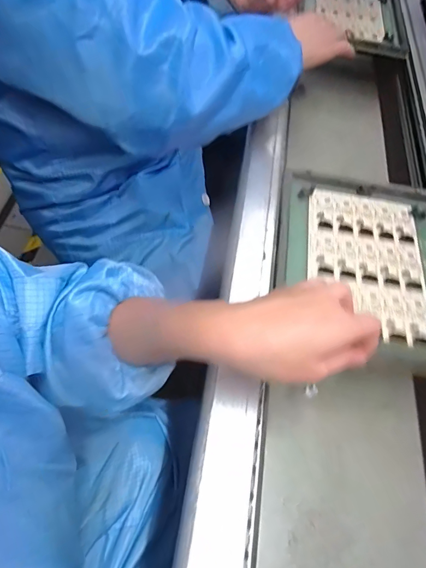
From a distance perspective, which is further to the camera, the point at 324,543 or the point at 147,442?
the point at 147,442

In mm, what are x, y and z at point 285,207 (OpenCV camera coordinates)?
(88, -92, 437)

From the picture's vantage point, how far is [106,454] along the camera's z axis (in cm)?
44.3

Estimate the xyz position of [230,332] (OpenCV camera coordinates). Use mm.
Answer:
(12, 34, 249)

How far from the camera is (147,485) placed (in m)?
0.43

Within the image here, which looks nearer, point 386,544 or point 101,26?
point 101,26

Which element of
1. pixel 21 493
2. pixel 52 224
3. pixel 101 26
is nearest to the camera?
pixel 21 493

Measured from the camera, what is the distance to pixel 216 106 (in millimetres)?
373

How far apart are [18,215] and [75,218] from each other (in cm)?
91.1

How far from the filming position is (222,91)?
36.5 cm

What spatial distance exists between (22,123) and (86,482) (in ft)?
1.50

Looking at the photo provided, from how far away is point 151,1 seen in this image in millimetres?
318

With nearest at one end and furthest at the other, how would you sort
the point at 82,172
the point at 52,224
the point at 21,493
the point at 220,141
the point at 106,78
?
the point at 21,493
the point at 106,78
the point at 82,172
the point at 52,224
the point at 220,141

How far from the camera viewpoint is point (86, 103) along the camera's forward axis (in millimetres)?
361

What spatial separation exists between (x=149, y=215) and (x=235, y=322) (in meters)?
0.36

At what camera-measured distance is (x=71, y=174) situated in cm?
53.7

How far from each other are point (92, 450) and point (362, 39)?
793mm

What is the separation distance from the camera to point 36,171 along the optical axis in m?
0.53

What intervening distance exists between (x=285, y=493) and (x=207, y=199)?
462mm

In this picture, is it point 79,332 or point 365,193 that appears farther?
point 365,193

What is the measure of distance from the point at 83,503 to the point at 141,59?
0.46m

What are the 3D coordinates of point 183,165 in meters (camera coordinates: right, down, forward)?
(-0.051, -0.203, 0.627)

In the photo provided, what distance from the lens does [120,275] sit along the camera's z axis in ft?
1.05
